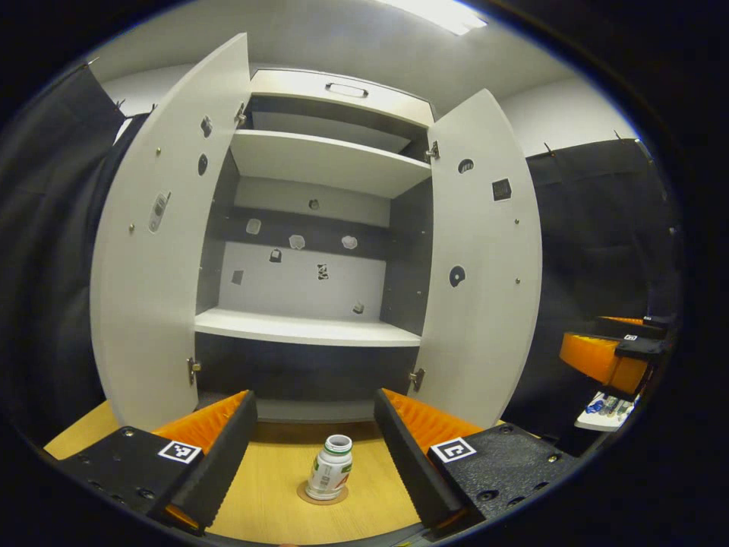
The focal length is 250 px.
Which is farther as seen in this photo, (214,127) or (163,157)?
(214,127)

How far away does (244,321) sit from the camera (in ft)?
1.558

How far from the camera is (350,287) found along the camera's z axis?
2.488 feet

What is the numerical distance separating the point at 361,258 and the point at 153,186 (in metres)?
0.639

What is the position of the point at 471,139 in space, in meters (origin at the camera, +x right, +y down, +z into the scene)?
(0.245, -0.317, 0.409)

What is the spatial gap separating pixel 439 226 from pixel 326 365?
53.3 cm

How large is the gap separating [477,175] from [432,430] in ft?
1.550

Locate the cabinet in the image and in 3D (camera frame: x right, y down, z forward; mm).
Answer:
(319, 304), at (-136, 107, 726)

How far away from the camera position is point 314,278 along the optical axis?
0.718 meters

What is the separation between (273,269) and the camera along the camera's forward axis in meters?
0.677

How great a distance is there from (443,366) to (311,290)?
0.454 meters

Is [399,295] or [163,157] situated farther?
[399,295]

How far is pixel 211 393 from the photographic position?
39.5 centimetres

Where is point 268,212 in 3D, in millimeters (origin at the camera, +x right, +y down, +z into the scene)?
(-282, -212, 666)

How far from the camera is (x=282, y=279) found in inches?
27.04

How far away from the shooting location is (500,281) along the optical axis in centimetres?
35.0

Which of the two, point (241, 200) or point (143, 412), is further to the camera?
point (241, 200)

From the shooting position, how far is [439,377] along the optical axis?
43.4 cm
